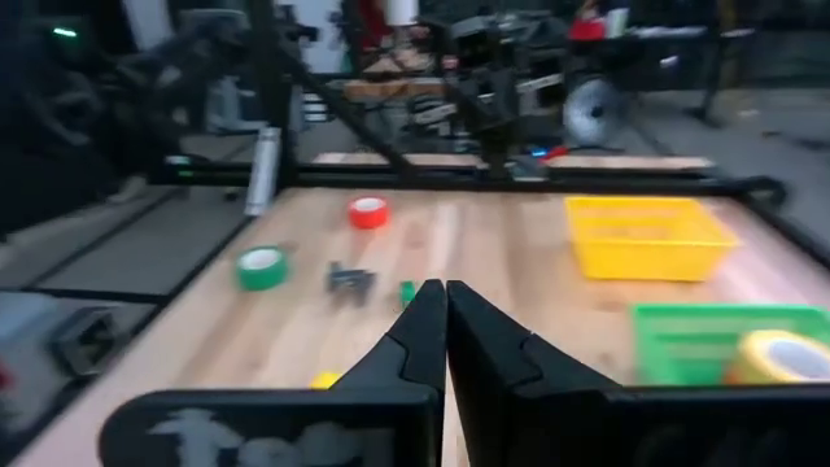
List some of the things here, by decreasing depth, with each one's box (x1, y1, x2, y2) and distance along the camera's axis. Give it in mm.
metal fan: [563, 75, 624, 147]; 3200 mm
black plastic part: [293, 165, 739, 197]; 712 mm
black plastic part: [735, 176, 790, 209]; 618 mm
red tape roll: [349, 197, 389, 230]; 598 mm
yellow plastic basket: [565, 196, 738, 281]; 549 mm
green tape roll: [236, 246, 289, 292]; 477 mm
small green object: [401, 281, 416, 311]; 446 mm
green plastic basket: [633, 304, 830, 385]; 355 mm
small yellow object: [310, 372, 342, 389]; 338 mm
yellow tape roll: [725, 331, 830, 384]; 303 mm

